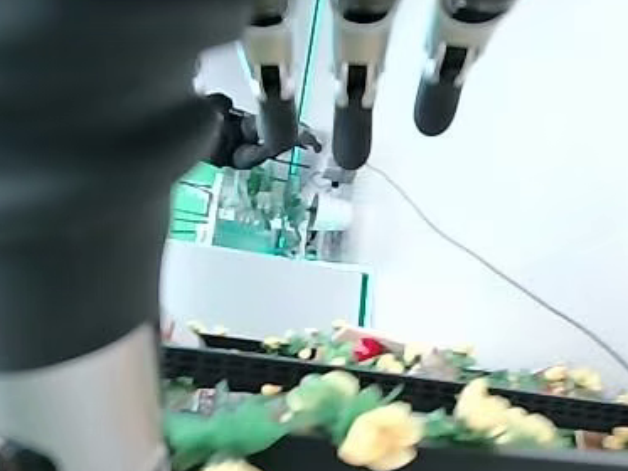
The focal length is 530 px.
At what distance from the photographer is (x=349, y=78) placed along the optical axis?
179 millimetres

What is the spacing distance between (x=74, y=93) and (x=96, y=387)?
1.54 inches

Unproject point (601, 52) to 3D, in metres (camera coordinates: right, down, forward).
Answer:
(0.663, -0.419, 1.315)

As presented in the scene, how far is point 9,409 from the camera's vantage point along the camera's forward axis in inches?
2.62

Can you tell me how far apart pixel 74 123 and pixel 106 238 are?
0.044ft

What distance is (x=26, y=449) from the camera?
71 millimetres

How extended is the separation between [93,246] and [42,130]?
0.55 inches

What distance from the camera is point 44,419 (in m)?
0.07

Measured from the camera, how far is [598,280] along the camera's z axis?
112.8cm

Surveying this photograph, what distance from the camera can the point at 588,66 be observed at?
4.397 ft

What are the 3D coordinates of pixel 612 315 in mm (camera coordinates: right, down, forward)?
(580, 159, 1074)

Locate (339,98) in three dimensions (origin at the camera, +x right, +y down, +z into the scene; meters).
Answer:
(0.009, -0.048, 0.191)

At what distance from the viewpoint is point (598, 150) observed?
4.044 ft

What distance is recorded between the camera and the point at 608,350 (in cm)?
105.9

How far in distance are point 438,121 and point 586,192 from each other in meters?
1.18

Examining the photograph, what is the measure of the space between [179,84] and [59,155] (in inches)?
0.58

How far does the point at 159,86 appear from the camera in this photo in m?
0.06
